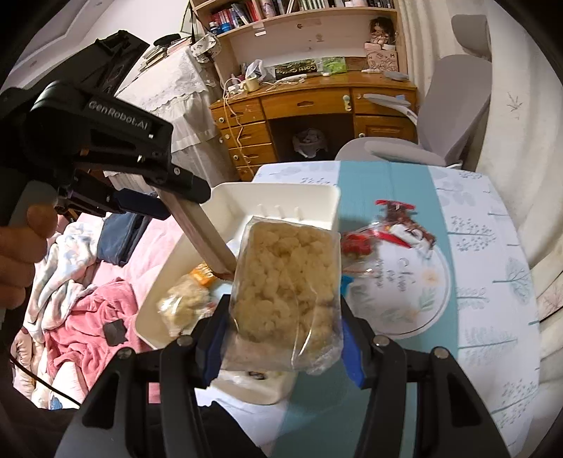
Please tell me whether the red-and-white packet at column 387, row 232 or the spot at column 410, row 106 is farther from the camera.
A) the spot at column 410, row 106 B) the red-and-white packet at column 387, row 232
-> A)
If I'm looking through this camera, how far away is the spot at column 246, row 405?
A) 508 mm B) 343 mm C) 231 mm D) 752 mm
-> C)
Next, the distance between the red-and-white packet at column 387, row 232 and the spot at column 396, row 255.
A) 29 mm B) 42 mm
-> B)
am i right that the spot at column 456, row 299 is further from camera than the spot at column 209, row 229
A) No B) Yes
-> B)
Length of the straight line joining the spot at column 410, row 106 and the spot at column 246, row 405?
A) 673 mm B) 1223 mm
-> B)
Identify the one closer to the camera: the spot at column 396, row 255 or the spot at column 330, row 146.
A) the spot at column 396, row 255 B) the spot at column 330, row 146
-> A)
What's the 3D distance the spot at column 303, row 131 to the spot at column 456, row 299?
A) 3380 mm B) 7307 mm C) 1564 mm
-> C)
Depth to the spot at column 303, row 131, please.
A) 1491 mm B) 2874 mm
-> A)
